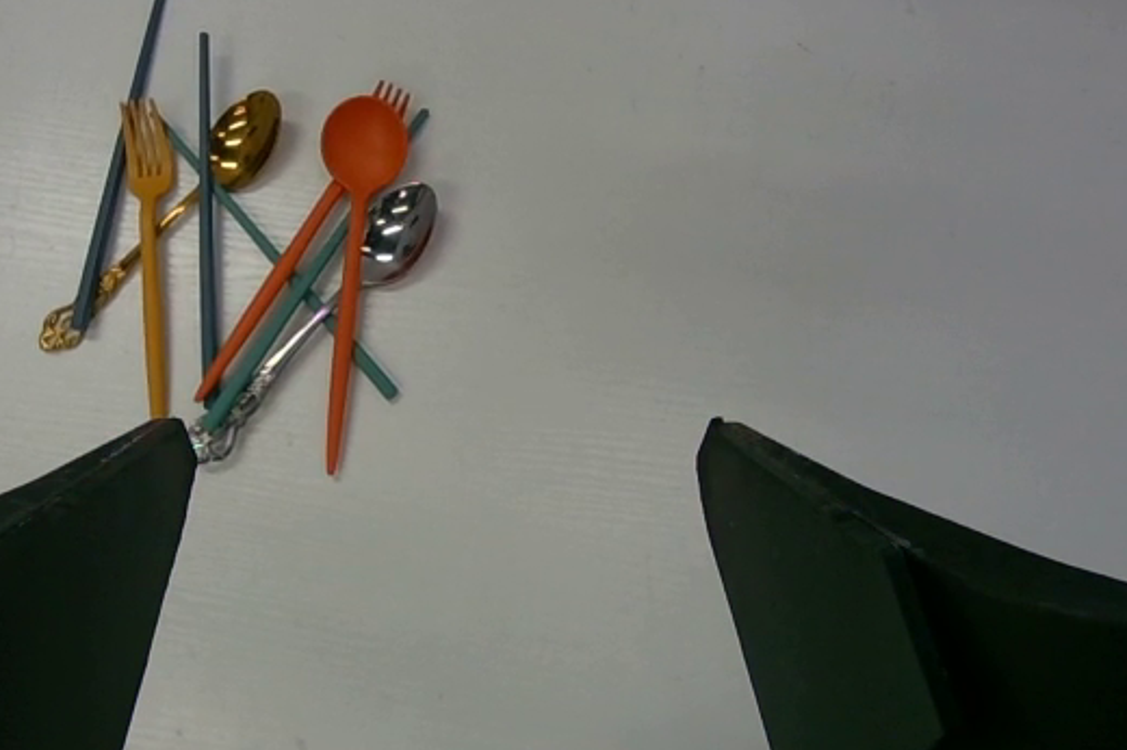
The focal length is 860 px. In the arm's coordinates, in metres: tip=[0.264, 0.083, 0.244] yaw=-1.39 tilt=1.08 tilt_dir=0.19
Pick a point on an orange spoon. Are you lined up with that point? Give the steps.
Orange spoon: pixel (363, 144)
Going straight down, the gripper lands at: (460, 484)
Offset right in the image ~ -0.043 m
Offset up in the image ~ 0.158 m
Image right, in the arm's axes = (cos(yaw), sin(yaw)) = (cos(-1.39), sin(-1.39)) = (0.180, -0.984)
Image up, in the arm's axes = (-sin(yaw), cos(yaw)) = (0.984, 0.180)
Move = offset right * image right + offset up * image up = -0.043 * (0.180, -0.984) + 0.158 * (0.984, 0.180) = (0.148, 0.071) m
Target = tip + move = (0.264, 0.083) + (0.148, 0.071) = (0.412, 0.154) m
Length of the move = sqrt(0.148**2 + 0.071**2) = 0.164 m
Lined up (within 0.02 m)? 0.164 >= 0.02, so no
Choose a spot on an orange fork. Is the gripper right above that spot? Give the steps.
Orange fork: pixel (152, 269)
Going straight down, the gripper lands at: (460, 484)
Offset right in the image ~ -0.145 m
Offset up in the image ~ 0.101 m
Image right, in the arm's axes = (cos(yaw), sin(yaw)) = (cos(-1.39), sin(-1.39)) = (0.180, -0.984)
Image up, in the arm's axes = (-sin(yaw), cos(yaw)) = (0.984, 0.180)
Move = offset right * image right + offset up * image up = -0.145 * (0.180, -0.984) + 0.101 * (0.984, 0.180) = (0.073, 0.161) m
Target = tip + move = (0.264, 0.083) + (0.073, 0.161) = (0.337, 0.244) m
Length of the move = sqrt(0.073**2 + 0.161**2) = 0.177 m
Lined up (within 0.02 m)? 0.177 >= 0.02, so no
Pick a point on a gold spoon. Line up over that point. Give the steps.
Gold spoon: pixel (245, 137)
Going straight down, the gripper lands at: (460, 484)
Offset right in the image ~ -0.099 m
Offset up in the image ~ 0.160 m
Image right, in the arm's axes = (cos(yaw), sin(yaw)) = (cos(-1.39), sin(-1.39)) = (0.180, -0.984)
Image up, in the arm's axes = (-sin(yaw), cos(yaw)) = (0.984, 0.180)
Move = offset right * image right + offset up * image up = -0.099 * (0.180, -0.984) + 0.160 * (0.984, 0.180) = (0.140, 0.126) m
Target = tip + move = (0.264, 0.083) + (0.140, 0.126) = (0.404, 0.209) m
Length of the move = sqrt(0.140**2 + 0.126**2) = 0.188 m
Lined up before moving (within 0.02 m)? 0.188 >= 0.02, so no
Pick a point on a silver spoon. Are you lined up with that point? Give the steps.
Silver spoon: pixel (397, 230)
Going straight down, the gripper lands at: (460, 484)
Offset right in the image ~ -0.026 m
Offset up in the image ~ 0.113 m
Image right, in the arm's axes = (cos(yaw), sin(yaw)) = (cos(-1.39), sin(-1.39)) = (0.180, -0.984)
Image up, in the arm's axes = (-sin(yaw), cos(yaw)) = (0.984, 0.180)
Move = offset right * image right + offset up * image up = -0.026 * (0.180, -0.984) + 0.113 * (0.984, 0.180) = (0.107, 0.046) m
Target = tip + move = (0.264, 0.083) + (0.107, 0.046) = (0.371, 0.129) m
Length of the move = sqrt(0.107**2 + 0.046**2) = 0.116 m
Lined up (within 0.02 m)? 0.116 >= 0.02, so no
